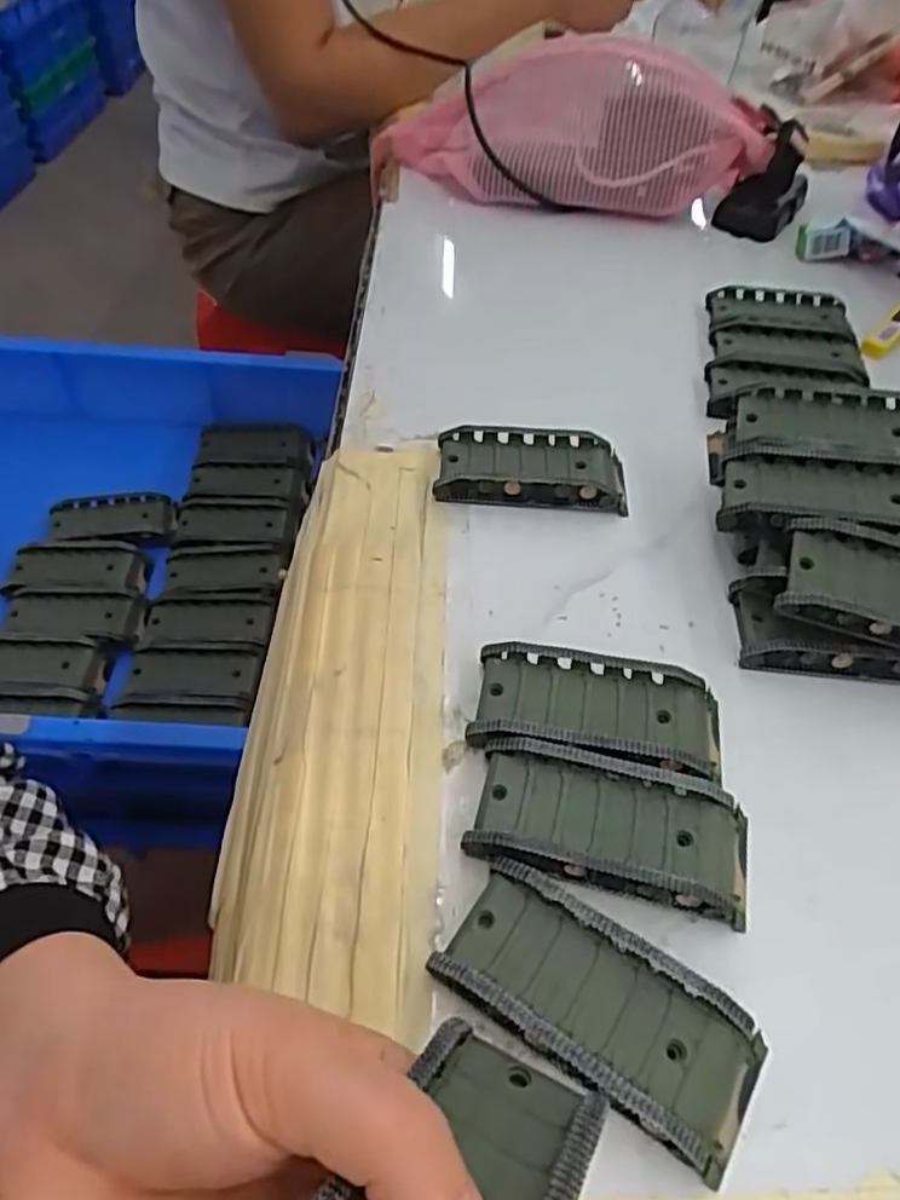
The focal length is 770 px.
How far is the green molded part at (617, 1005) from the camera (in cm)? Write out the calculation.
Opposite edges: (475, 905), (746, 1113)
Actual span ≈ 10.5 cm
Span in the image = √((746 - 475)² + (1113 - 905)²) = 342 px
Depth = focal length × actual span / span in the image = 770 × 10.5 / 342 = 23.6 cm
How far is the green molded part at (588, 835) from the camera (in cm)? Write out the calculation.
Opposite edges: (483, 787), (747, 861)
Actual span ≈ 9.8 cm
Span in the image = √((747 - 483)² + (861 - 787)²) = 274 px
Depth = focal length × actual span / span in the image = 770 × 9.8 / 274 = 27.5 cm
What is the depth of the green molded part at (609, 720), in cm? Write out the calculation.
Opposite edges: (480, 691), (718, 727)
Actual span ≈ 9.5 cm
Span in the image = √((718 - 480)² + (727 - 691)²) = 241 px
Depth = focal length × actual span / span in the image = 770 × 9.5 / 241 = 30.4 cm
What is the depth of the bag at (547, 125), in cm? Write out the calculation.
Opposite edges: (381, 130), (767, 163)
Actual span ≈ 31.0 cm
Span in the image = √((767 - 381)² + (163 - 130)²) = 387 px
Depth = focal length × actual span / span in the image = 770 × 31.0 / 387 = 61.7 cm
